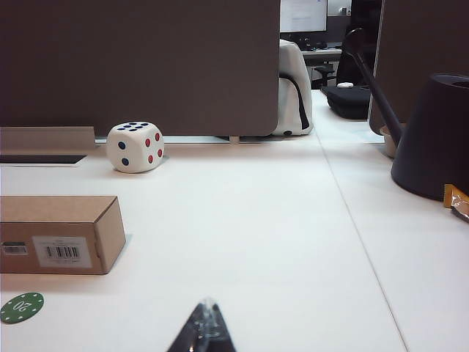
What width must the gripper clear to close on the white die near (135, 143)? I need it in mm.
~106 millimeters
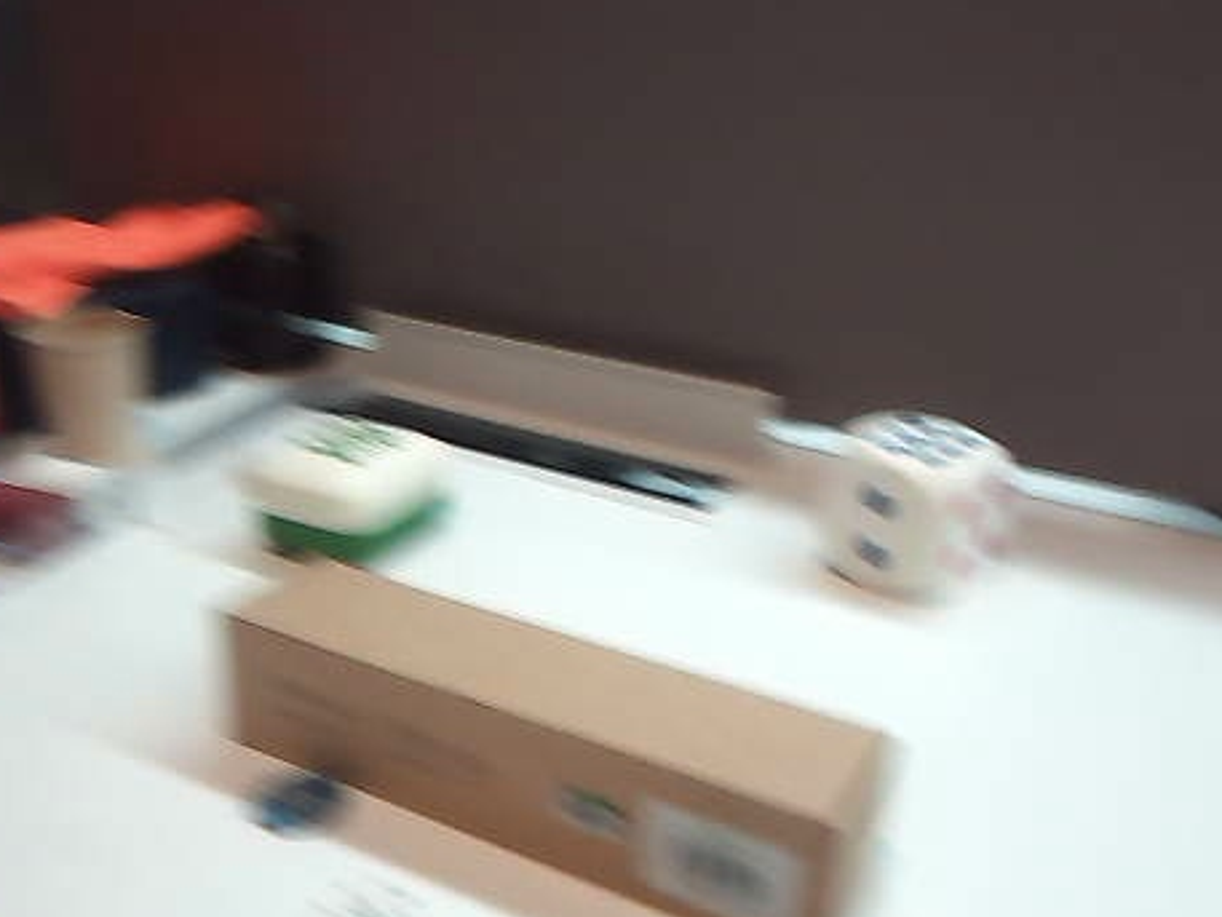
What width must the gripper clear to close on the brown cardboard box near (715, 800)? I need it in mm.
~87 millimeters
